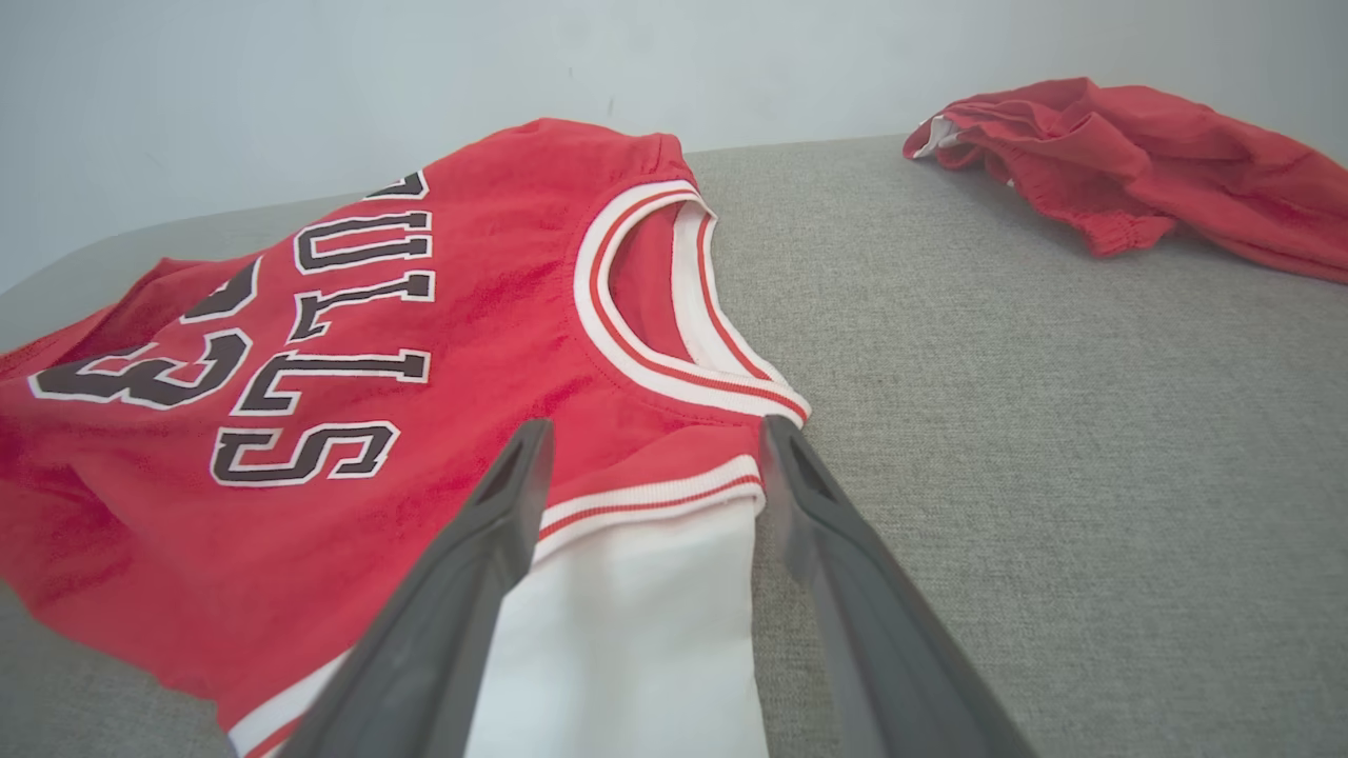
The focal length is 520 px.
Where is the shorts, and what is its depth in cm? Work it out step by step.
Location: (1137, 168)
Edges: (1120, 252), (1143, 86)
Apparent span = sqrt((1143 - 1120)^2 + (252 - 86)^2) = 168 px
Physical span: about 7.0 cm
Depth = focal length * physical span / apparent span = 520 * 7.0 / 168 = 21.7 cm
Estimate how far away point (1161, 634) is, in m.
0.130
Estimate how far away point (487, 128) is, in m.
0.546
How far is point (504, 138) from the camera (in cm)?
23.9
